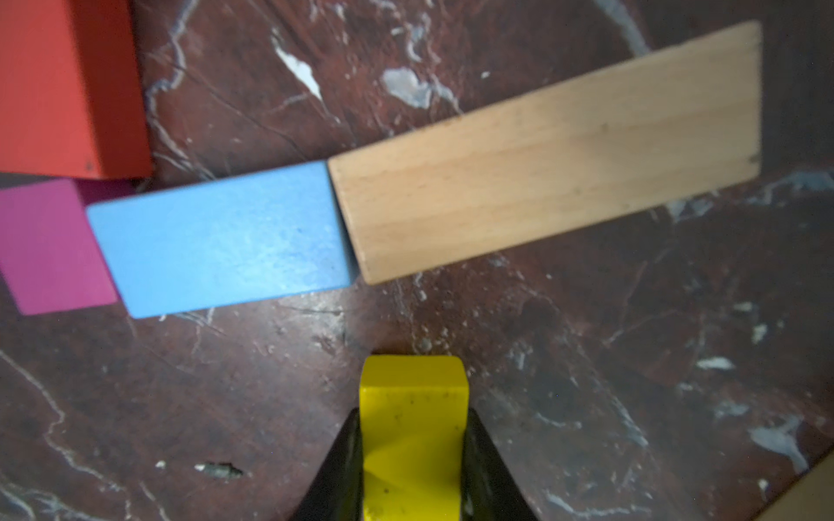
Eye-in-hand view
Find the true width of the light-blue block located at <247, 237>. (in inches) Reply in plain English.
To fit around the light-blue block located at <247, 237>, the fingers should spread 1.1 inches.
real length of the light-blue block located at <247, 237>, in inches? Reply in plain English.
At full length, the light-blue block located at <247, 237> measures close to 2.4 inches.
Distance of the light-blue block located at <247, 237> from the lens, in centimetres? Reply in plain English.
Relative to the camera, the light-blue block located at <247, 237> sits at a depth of 7.0 centimetres.
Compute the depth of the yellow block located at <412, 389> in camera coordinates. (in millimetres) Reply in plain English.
The estimated depth of the yellow block located at <412, 389> from the camera is 78 millimetres.
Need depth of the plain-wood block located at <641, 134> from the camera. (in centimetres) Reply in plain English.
From the viewpoint of this photo, the plain-wood block located at <641, 134> is 6.2 centimetres away.
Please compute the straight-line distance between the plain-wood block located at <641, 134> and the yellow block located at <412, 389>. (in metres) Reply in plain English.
The vector from the plain-wood block located at <641, 134> to the yellow block located at <412, 389> has a length of 0.077 metres.
